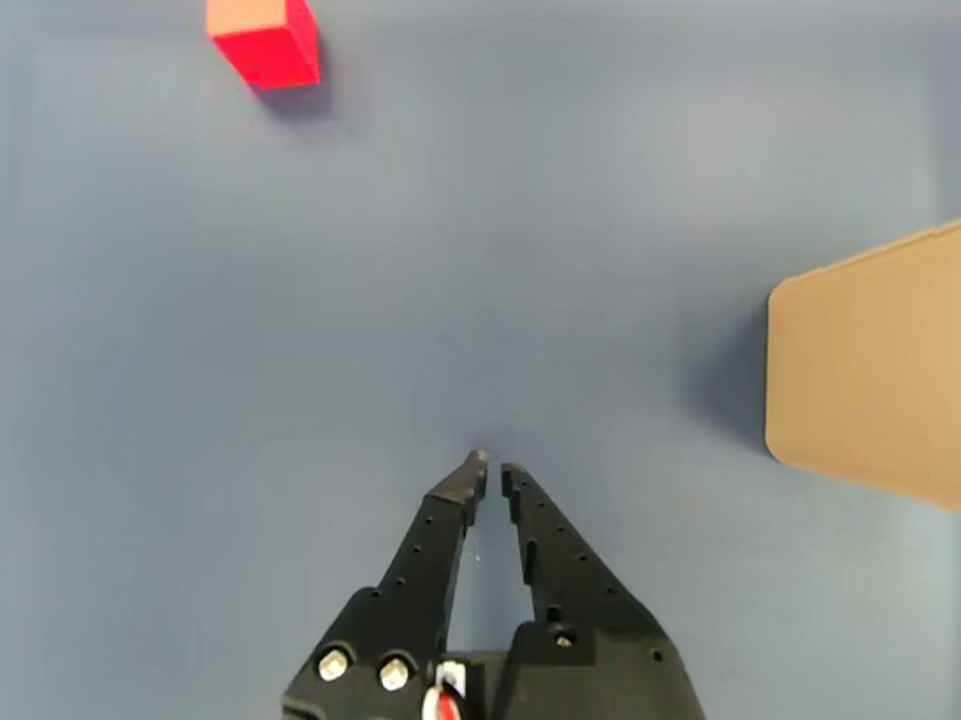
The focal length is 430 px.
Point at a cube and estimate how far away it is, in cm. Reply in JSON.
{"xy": [260, 23], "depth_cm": 14.3}
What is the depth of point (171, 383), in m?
0.17
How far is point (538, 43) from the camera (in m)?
0.17
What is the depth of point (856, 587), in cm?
15.9
